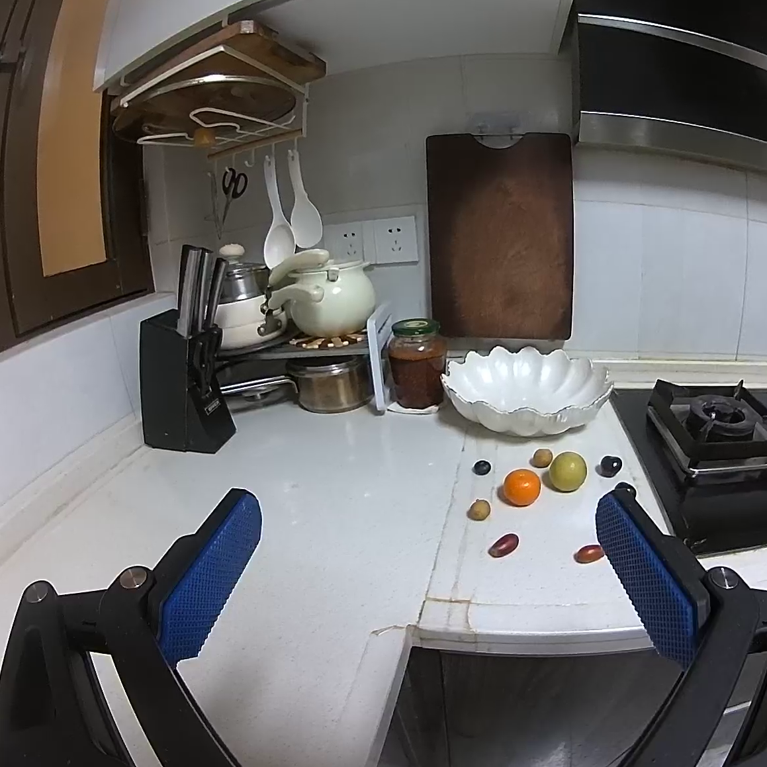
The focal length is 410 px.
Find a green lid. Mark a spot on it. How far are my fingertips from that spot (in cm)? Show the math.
Where the fingertips would meet: at (427, 481), depth ≈ 13.1 cm
Green lid: at (405, 327), depth ≈ 68.3 cm
Ahead = object depth - fingertip depth = 68.3 - 13.1 = 55.2 cm
Right of the fingertips ≈ -3.8 cm
Down from the fingertips ≈ -11.4 cm
Total distance = √(ahead² + right² + down²) = √(55.2² + (-3.8)² + (-11.4)²) = 56.5 cm
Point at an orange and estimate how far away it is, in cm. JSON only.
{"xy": [523, 482], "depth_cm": 44.8}
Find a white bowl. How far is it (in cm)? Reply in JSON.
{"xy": [526, 393], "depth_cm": 73.7}
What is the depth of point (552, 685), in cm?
32.8
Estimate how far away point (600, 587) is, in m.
0.322
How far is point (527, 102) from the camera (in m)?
0.622
